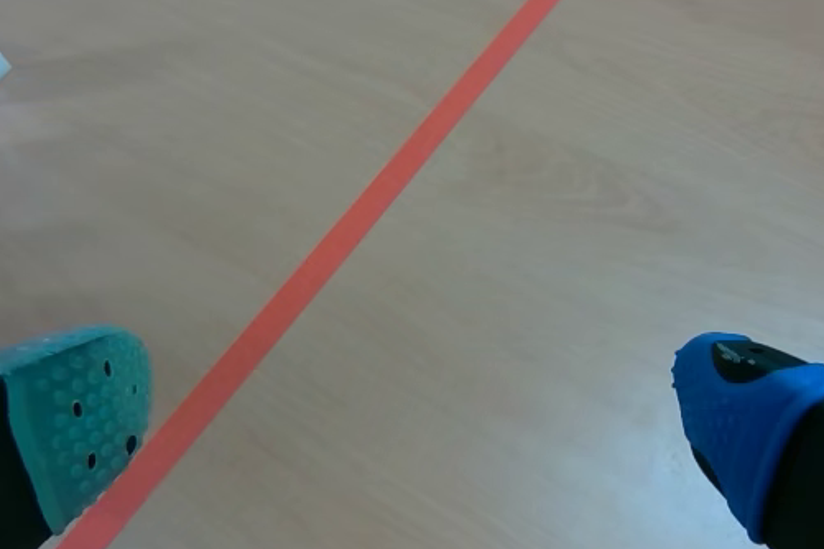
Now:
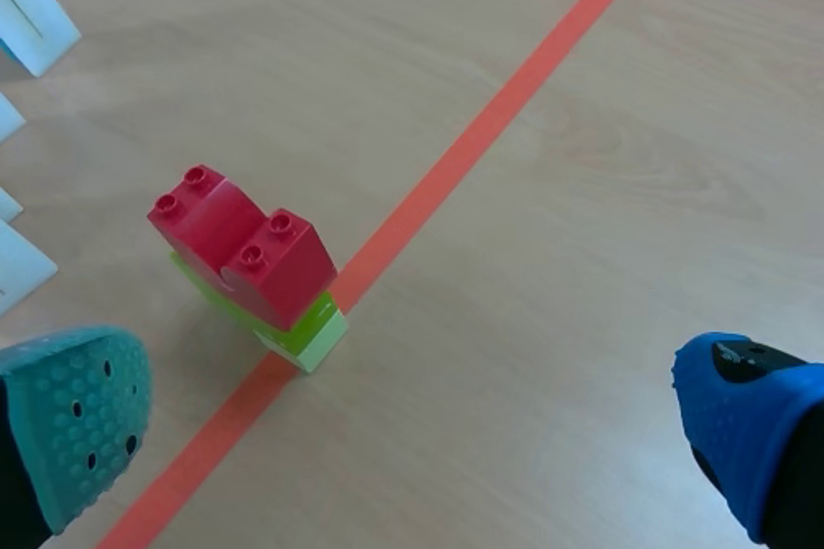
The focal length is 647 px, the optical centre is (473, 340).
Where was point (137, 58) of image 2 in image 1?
[69, 88]
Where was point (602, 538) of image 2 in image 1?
[533, 539]
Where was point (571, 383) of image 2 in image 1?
[501, 393]
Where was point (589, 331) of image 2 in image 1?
[517, 342]
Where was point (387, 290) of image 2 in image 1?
[322, 309]
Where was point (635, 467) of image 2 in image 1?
[563, 470]
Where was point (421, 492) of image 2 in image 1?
[358, 504]
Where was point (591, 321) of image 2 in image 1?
[518, 332]
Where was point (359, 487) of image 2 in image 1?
[297, 502]
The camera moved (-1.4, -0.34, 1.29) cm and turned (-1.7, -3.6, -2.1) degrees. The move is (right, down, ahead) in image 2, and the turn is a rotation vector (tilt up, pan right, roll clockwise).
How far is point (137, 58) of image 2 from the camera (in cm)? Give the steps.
Match in image 1: (69, 88)
Lens distortion: small
Corrected for the turn = (69, 88) rotated by (1.7, 3.6, 2.1) degrees = (128, 61)
Parallax in x = 128 - 137 = -9 px, too small to triangulate
Depth by eye: about 44.8 cm
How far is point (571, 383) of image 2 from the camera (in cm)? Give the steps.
Match in image 1: (501, 393)
Lens distortion: small
Corrected for the turn = (501, 393) rotated by (1.7, 3.6, 2.1) degrees = (540, 376)
Parallax in x = 540 - 571 = -31 px
Pixels from centre = 540 - 473 = 67 px
Depth = (focal length * move right - pixels from centre * move ahead) / parallax = (647 * (-1.4) - 67 * 1.29) / (-31) = (-905.8 - 86.43) / (-31) = -992.23 / (-31) = 32.0 cm
